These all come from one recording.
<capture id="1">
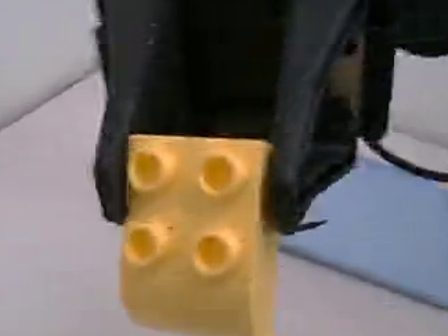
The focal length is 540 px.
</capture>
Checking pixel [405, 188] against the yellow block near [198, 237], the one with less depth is the yellow block near [198, 237].
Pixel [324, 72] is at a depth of 13.1 centimeters.
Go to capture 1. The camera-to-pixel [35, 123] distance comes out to 69.0 centimeters.
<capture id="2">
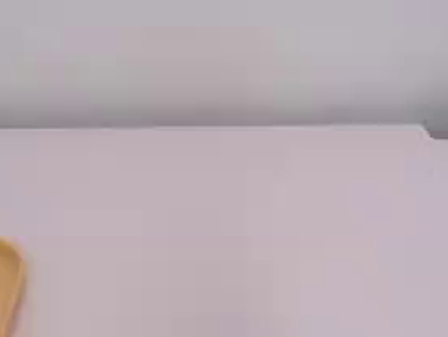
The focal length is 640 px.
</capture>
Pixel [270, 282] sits 39.8 centimeters from the camera.
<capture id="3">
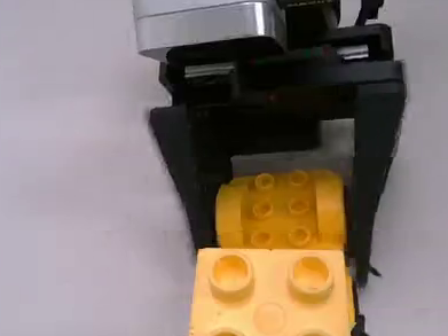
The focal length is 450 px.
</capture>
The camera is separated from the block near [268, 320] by 8.7 centimeters.
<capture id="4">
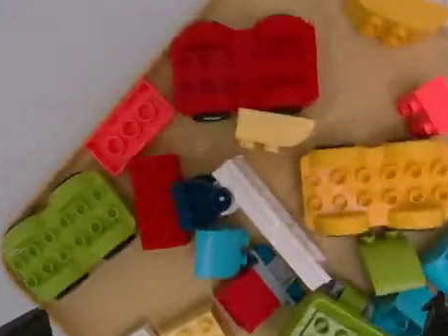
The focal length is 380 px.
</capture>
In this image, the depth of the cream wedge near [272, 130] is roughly 24.1 centimeters.
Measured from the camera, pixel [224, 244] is 25.2 centimeters away.
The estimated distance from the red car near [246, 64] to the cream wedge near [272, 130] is 4.6 centimeters.
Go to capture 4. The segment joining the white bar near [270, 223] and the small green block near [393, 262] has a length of 8.7 centimeters.
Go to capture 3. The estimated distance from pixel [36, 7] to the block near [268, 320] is 46.9 centimeters.
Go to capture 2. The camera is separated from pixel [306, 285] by 39.5 centimeters.
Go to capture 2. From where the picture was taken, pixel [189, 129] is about 56.5 centimeters away.
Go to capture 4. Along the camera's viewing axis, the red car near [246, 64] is 24.6 centimeters out.
